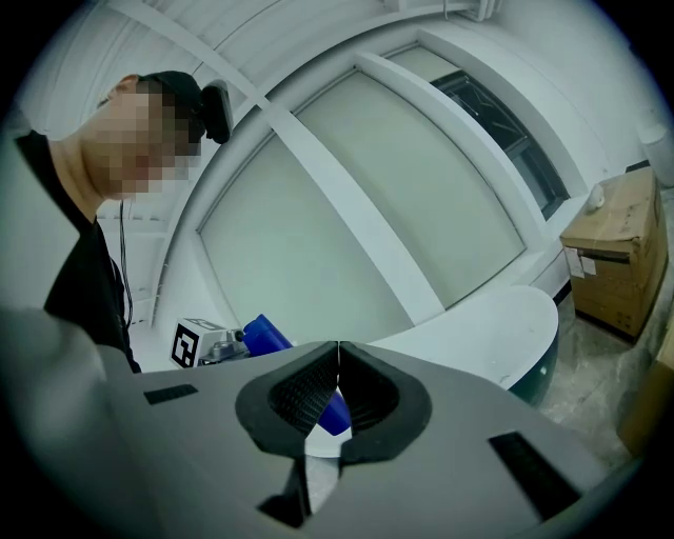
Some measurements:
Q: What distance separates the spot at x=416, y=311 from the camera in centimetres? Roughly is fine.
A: approx. 89 cm
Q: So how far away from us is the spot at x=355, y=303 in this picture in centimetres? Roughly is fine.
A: approx. 118 cm
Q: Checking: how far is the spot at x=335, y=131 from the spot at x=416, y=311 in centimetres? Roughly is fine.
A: approx. 149 cm
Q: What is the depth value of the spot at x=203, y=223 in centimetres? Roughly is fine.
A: approx. 163 cm
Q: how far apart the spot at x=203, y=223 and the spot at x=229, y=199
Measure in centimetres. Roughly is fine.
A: approx. 56 cm
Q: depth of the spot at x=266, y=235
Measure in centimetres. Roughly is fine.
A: approx. 135 cm
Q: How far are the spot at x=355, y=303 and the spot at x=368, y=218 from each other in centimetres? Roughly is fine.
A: approx. 63 cm
